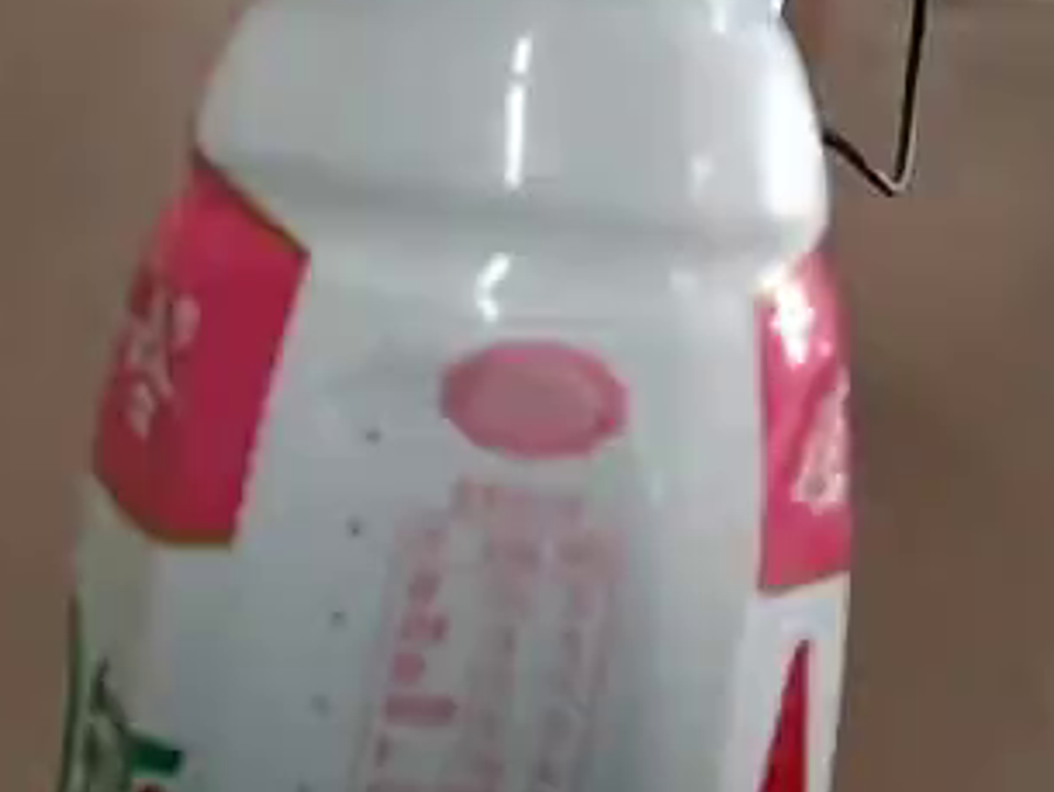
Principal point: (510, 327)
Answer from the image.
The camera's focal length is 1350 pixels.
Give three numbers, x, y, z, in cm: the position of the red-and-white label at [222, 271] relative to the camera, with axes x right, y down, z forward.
(-1.9, -0.4, 8.8)
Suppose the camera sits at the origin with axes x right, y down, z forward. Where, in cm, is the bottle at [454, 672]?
(-0.4, 2.3, 8.7)
